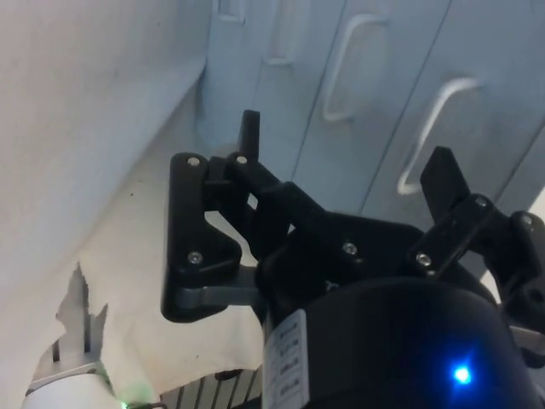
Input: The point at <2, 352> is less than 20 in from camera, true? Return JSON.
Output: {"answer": false}
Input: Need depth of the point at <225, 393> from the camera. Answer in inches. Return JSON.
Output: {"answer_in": 40}
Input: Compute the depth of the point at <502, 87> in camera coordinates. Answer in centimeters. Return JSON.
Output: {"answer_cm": 24}
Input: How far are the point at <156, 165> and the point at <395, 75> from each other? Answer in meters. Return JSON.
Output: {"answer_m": 0.32}
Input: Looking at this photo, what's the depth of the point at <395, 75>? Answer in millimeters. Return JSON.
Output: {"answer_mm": 293}
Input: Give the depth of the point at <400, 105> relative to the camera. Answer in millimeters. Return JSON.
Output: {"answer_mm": 294}
